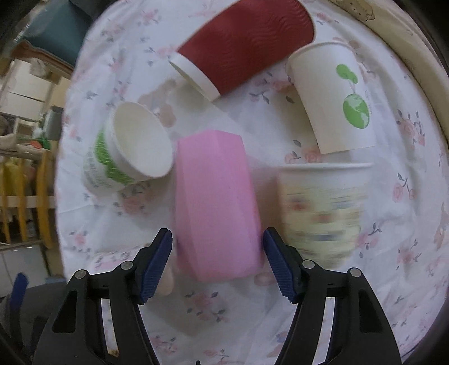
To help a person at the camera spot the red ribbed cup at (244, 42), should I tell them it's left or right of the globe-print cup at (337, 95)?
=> left
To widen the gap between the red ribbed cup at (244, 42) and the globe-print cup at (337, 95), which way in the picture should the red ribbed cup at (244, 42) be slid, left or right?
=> left
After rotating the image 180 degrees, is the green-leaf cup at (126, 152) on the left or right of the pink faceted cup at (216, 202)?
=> right
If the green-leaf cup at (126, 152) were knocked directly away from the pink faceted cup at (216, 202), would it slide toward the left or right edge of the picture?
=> left
